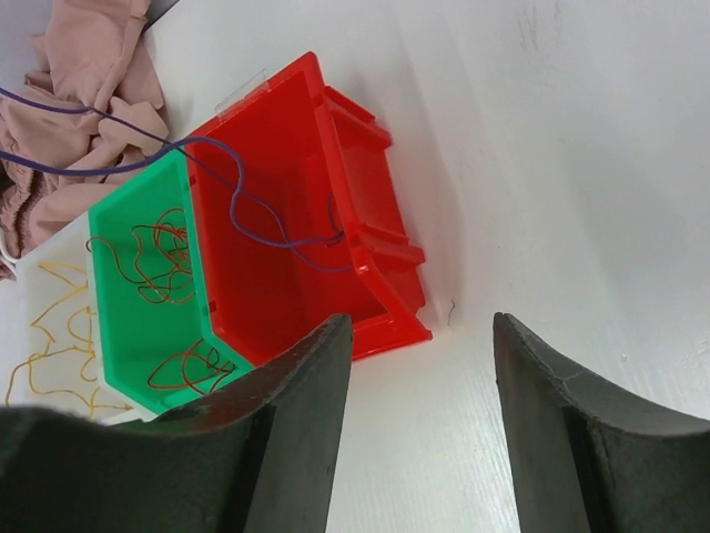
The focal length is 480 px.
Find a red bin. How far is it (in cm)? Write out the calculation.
Position in the image: (297, 119)
Edge pixels: (194, 220), (395, 199)
Apparent size = sqrt((395 - 194)^2 + (220 - 199)^2) = 202 px
Actual size: about 13.2 cm
Depth = focal length * actual size / apparent size = 480 * 13.2 / 202 = 31.4 cm
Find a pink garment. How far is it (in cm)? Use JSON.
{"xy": [95, 63], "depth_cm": 47.9}
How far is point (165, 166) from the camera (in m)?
0.340
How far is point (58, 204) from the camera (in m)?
0.436
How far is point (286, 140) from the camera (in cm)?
34.8
